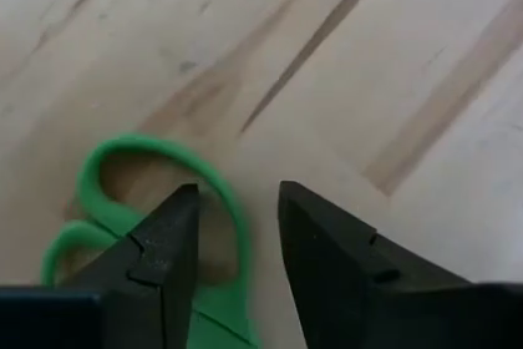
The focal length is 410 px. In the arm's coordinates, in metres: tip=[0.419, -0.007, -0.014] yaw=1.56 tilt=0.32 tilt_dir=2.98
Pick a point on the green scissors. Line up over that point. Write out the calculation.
Green scissors: pixel (222, 330)
Spot straight below the gripper: (239, 198)
Error right in the picture: about -0.005 m
Error up in the picture: about -0.038 m
Picture right, in the arm's axes = (cos(yaw), sin(yaw)) = (cos(1.56), sin(1.56)) = (0.011, 1.000)
Picture up, in the arm's axes = (-sin(yaw), cos(yaw)) = (-1.000, 0.011)
Move = error right * picture right + error up * picture up = -0.005 * (0.011, 1.000) + (-0.038) * (-1.000, 0.011) = (0.038, -0.005) m
Target = tip + move = (0.419, -0.007) + (0.038, -0.005) = (0.457, -0.012) m
Length of the move = sqrt(0.038^2 + (-0.005)^2) = 0.038 m
Lined up to begin with (within 0.02 m)? 0.038 >= 0.02, so no
